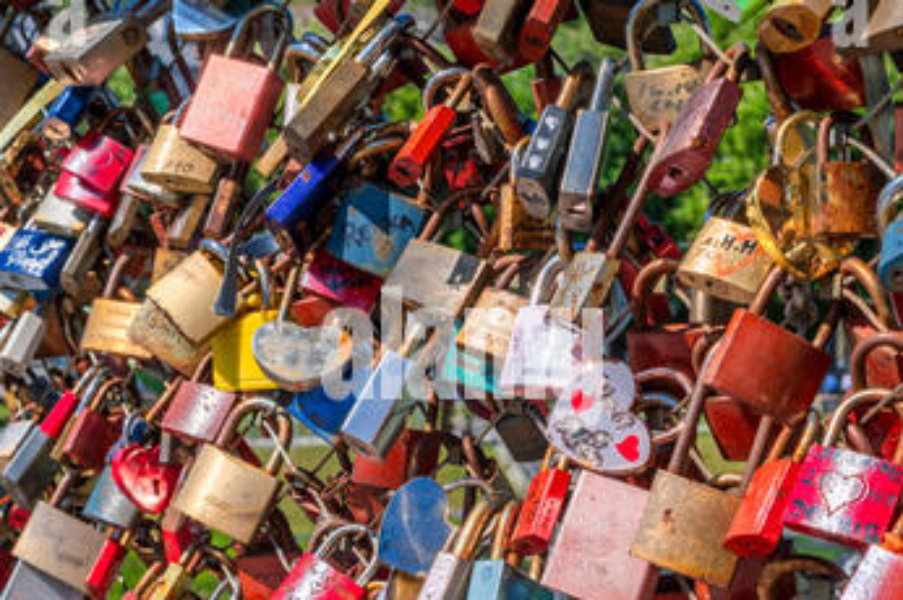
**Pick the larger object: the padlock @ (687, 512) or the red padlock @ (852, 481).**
the padlock

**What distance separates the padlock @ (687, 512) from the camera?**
roughly 80.1 centimeters

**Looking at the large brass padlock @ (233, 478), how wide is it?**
roughly 4.0 centimeters

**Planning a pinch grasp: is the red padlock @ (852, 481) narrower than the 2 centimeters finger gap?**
no

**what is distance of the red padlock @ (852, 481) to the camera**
roughly 75.8 centimeters

